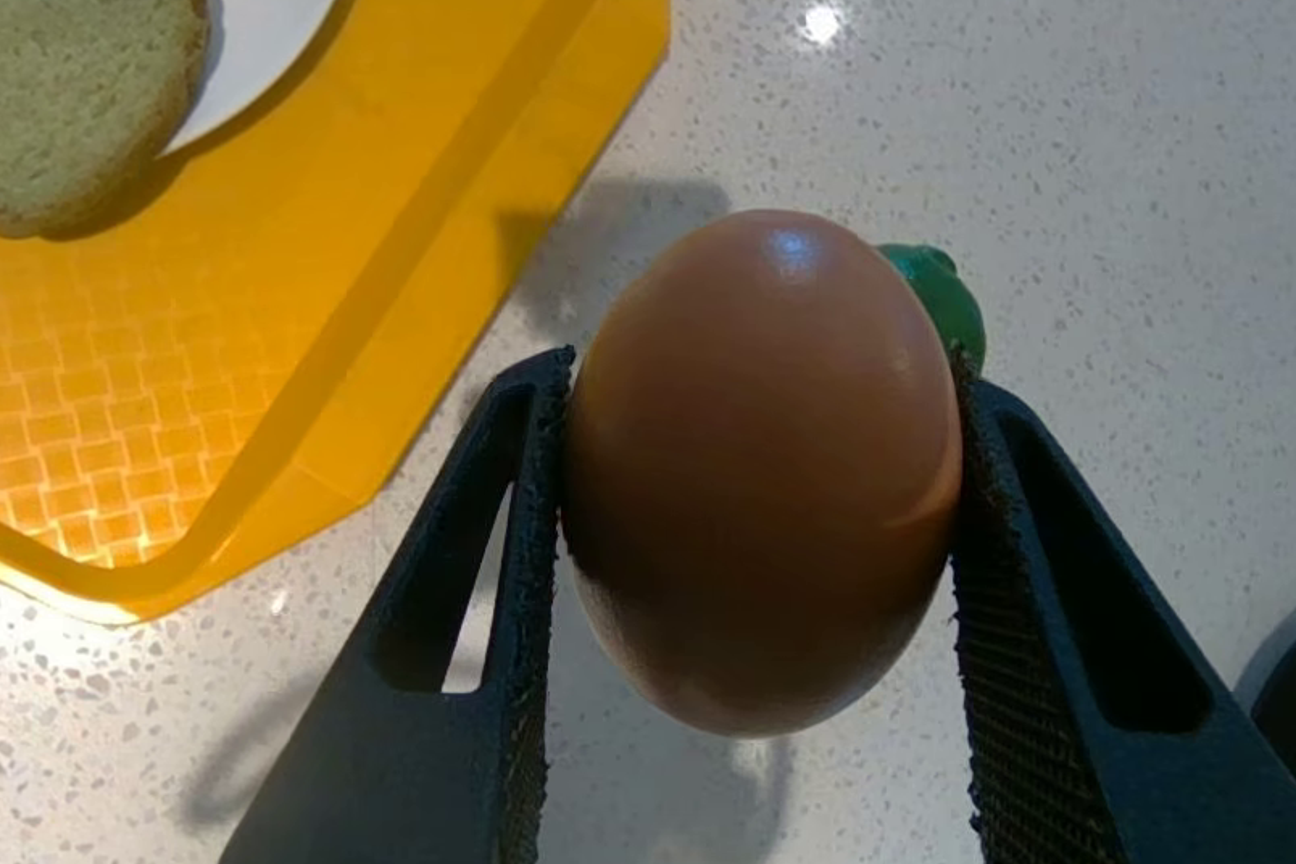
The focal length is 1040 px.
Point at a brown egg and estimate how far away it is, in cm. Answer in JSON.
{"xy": [761, 424], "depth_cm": 9.4}
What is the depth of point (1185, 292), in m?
0.413
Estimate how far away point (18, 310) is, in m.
0.286
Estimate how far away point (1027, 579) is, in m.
0.089
